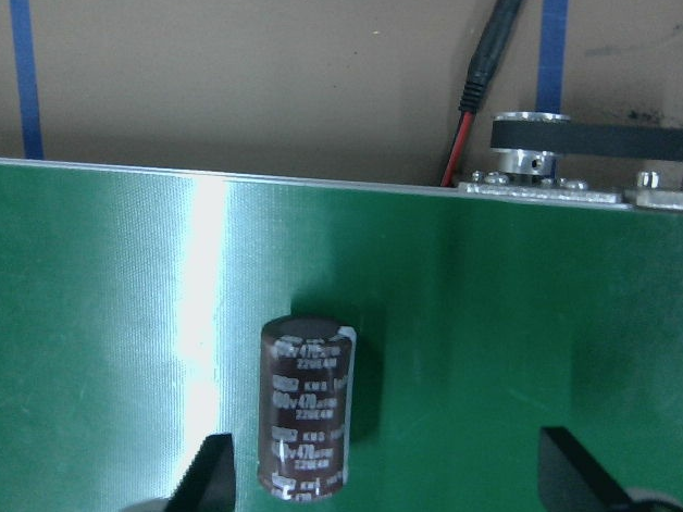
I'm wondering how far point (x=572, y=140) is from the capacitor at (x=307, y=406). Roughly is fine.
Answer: around 123 mm
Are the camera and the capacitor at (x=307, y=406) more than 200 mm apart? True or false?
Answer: false
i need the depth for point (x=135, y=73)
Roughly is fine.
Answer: around 234 mm
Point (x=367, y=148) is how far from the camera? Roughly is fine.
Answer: around 224 mm
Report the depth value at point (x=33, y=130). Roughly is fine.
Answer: around 247 mm
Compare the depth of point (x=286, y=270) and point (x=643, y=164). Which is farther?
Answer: point (x=643, y=164)
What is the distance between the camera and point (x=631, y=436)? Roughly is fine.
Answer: around 165 mm
